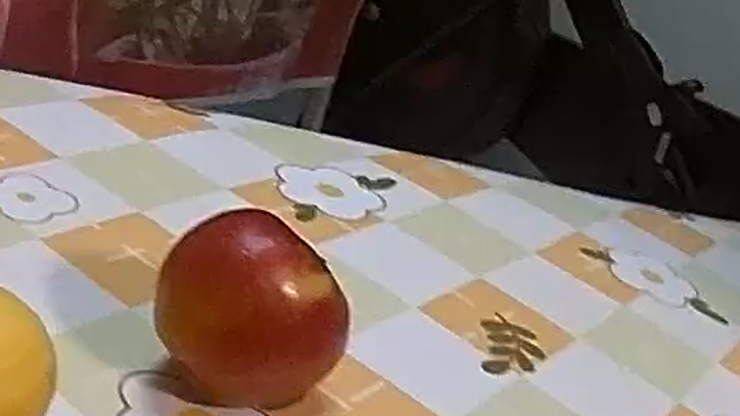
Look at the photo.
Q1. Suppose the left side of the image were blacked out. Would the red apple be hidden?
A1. yes

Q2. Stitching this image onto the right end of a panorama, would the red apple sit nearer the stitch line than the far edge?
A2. yes

